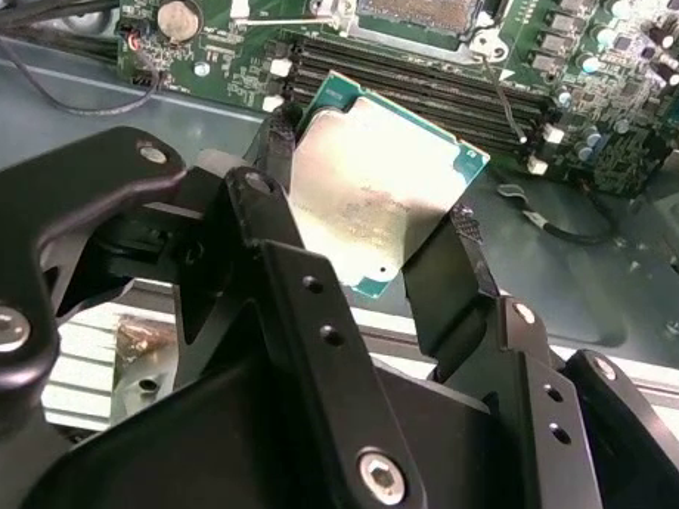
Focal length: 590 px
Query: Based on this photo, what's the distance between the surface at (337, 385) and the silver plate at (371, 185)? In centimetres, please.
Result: 7.9 centimetres
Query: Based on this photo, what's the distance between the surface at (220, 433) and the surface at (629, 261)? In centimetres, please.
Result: 27.6 centimetres
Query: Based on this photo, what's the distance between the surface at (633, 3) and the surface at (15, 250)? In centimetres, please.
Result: 30.2 centimetres
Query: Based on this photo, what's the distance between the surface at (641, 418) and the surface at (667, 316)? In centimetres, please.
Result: 18.4 centimetres
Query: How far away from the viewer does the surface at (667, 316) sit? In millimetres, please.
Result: 264 millimetres
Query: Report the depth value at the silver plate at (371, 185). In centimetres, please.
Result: 14.4 centimetres
